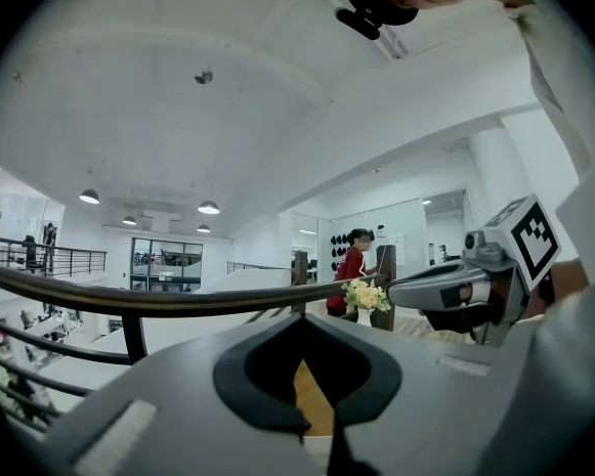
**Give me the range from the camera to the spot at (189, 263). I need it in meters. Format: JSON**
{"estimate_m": 5.329}

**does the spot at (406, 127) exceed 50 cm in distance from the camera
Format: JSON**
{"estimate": true}

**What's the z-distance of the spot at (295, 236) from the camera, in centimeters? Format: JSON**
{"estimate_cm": 384.1}

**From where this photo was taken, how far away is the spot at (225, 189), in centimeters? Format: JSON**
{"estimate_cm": 427.2}

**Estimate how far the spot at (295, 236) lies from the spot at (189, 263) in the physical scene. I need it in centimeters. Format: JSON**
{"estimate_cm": 454.6}

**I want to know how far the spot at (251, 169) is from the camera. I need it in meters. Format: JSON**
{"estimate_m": 3.646}

